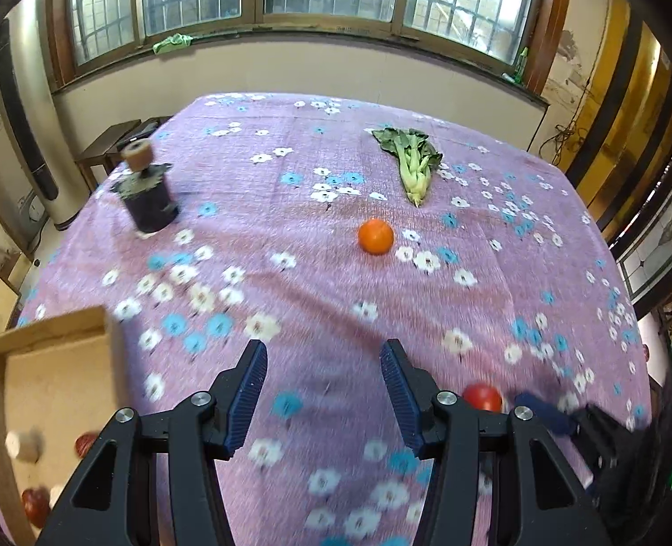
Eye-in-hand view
Where along the depth axis is the point at (460,169), counting from the camera in cm? -> 38.0
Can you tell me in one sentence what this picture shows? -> A black two-fingered gripper reaches over a table with a purple floral cloth, where a leafy green vegetable, a small orange fruit, a round red item and a dark pot-like object sit near an open box.
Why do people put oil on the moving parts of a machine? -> Oil reduces friction, so the parts move smoothly and wear out more slowly.
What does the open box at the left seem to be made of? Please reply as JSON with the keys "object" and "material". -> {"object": "open box", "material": "cardboard"}
Guess how far the cardboard box wall at (110,335) is from the lens. I need it in cm. -> 14.7
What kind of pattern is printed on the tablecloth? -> White and blue flowers
I need to know: is the point at (286,115) over 30 cm from the camera? Yes or no? -> Yes
